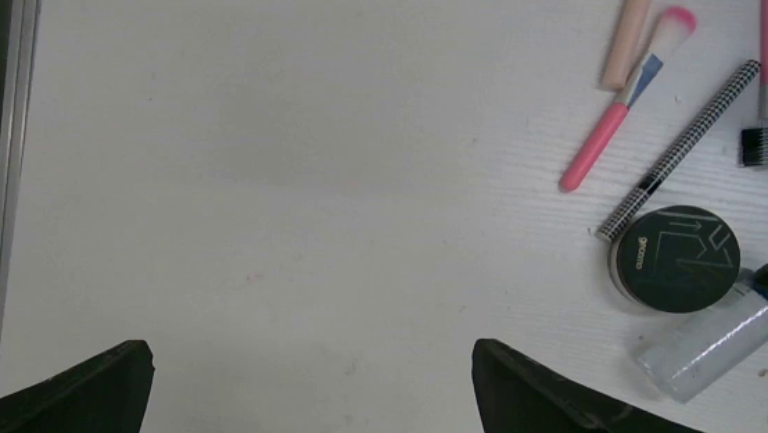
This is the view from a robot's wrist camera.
How far forward, along the gripper's axis, is the metal rail seen at column 6, row 158 from the tips of the jaws (inches)? Leave out the unit. 10.9
The metal rail seen at column 6, row 158 — left of the gripper or not? Yes
